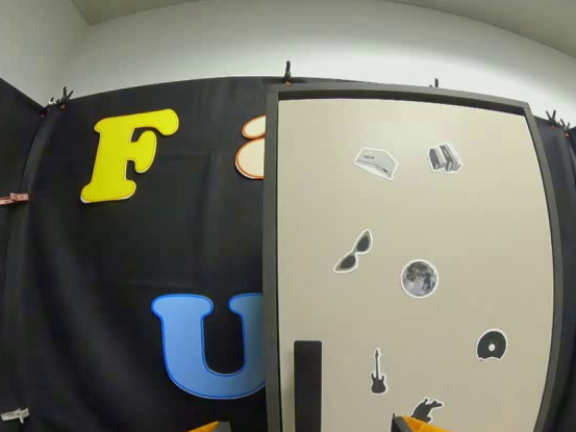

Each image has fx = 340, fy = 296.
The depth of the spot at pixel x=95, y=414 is 69.0cm.
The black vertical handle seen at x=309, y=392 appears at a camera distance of 32.3cm.
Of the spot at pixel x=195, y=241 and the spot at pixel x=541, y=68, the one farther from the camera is the spot at pixel x=541, y=68.
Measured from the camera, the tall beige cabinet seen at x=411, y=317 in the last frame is 34.8cm away.
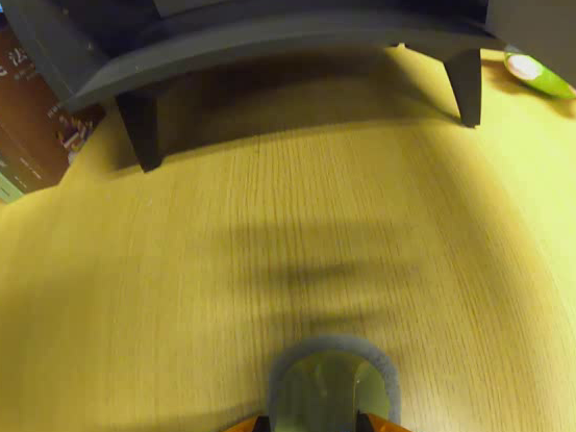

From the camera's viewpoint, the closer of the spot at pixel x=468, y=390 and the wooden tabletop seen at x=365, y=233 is the spot at pixel x=468, y=390.
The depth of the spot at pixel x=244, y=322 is 19.5cm.
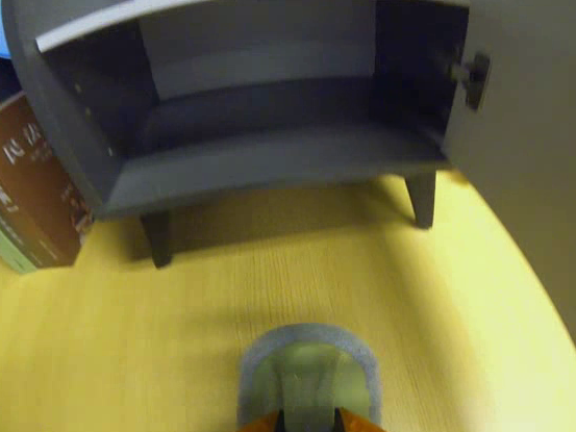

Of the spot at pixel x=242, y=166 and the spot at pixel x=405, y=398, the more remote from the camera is the spot at pixel x=242, y=166.
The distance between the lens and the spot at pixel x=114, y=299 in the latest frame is 31.1cm.
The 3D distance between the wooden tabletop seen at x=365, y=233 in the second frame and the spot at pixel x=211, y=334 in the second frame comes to 12.5cm.
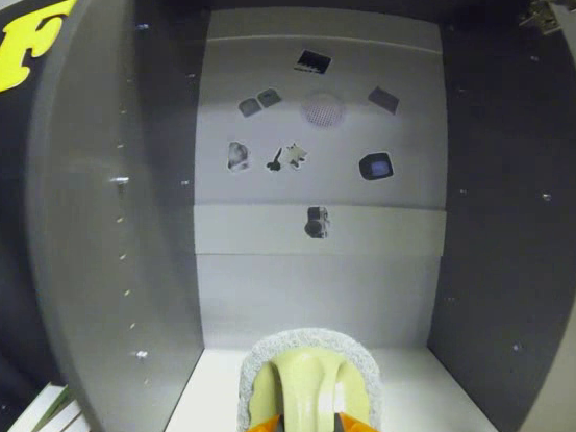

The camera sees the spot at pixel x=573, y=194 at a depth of 19.2cm.
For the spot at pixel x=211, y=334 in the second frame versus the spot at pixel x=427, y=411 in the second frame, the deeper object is the spot at pixel x=211, y=334 in the second frame.
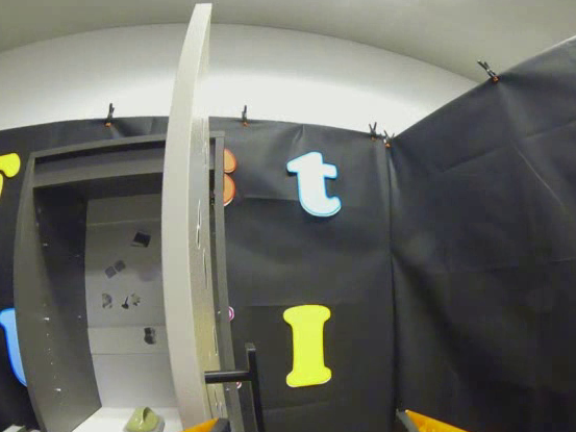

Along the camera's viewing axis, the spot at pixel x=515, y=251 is 71.3cm out.
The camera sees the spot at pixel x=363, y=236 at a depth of 118.4cm.
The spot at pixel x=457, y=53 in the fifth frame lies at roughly 169.3cm from the camera.
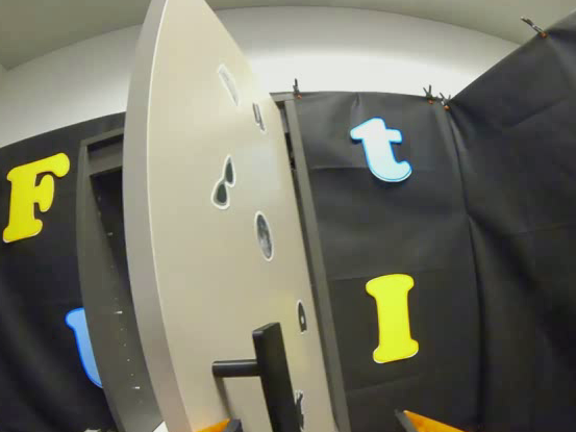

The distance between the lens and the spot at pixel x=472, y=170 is 105.4cm.
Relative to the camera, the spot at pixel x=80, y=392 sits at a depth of 68.6cm.
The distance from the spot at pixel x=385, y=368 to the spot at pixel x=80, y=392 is 92.4cm.
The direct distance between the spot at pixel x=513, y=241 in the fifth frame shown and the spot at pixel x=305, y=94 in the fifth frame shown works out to 102.6cm.
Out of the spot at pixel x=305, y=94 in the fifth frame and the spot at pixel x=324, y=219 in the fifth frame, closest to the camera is the spot at pixel x=324, y=219 in the fifth frame.
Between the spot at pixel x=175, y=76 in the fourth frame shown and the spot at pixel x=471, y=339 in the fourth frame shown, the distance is 48.3cm.
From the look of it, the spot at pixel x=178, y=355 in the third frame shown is 25.9cm from the camera.
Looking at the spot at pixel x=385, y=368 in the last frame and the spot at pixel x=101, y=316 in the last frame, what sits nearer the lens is the spot at pixel x=101, y=316 in the last frame.
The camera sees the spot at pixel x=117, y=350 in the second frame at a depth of 19.4cm.
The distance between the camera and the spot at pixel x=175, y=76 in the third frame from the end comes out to 33.7cm.
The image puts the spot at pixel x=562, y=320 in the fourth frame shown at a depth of 18.7cm.
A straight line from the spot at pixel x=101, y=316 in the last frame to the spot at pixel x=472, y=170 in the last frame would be 115.8cm long.
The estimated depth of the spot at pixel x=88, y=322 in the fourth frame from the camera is 17.6cm.
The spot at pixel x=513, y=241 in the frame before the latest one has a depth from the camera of 72.1cm.
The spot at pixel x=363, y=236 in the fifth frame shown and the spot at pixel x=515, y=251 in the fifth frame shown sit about 55.8cm from each other.
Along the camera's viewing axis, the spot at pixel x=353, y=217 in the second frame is 23.3cm out.
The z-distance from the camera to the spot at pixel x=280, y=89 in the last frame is 116.4cm.
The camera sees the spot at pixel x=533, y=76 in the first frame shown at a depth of 117.0cm.
